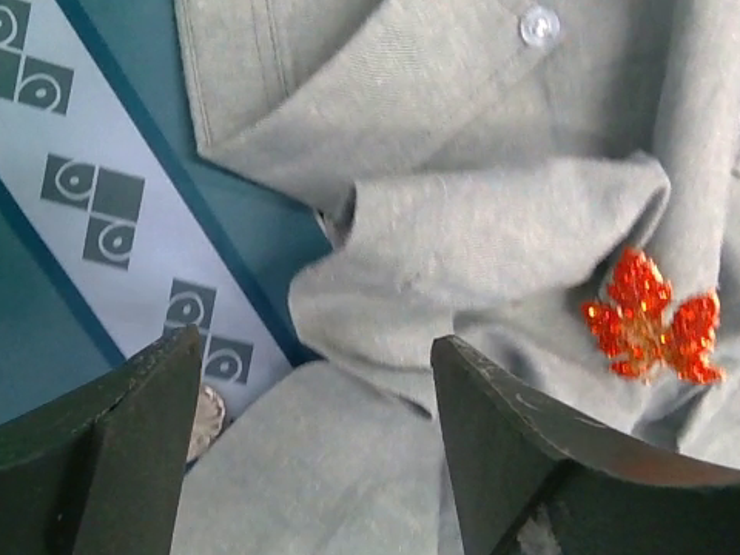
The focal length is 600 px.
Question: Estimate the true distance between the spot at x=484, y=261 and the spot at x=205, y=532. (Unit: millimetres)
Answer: 133 mm or so.

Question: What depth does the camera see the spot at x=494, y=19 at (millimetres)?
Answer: 193 mm or so.

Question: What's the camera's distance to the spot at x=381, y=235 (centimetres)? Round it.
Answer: Somewhere near 14 cm.

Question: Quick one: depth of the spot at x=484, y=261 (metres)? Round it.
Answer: I'd estimate 0.16 m.

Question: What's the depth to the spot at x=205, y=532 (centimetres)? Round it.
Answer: 20 cm from the camera.

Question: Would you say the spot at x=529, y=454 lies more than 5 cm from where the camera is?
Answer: yes

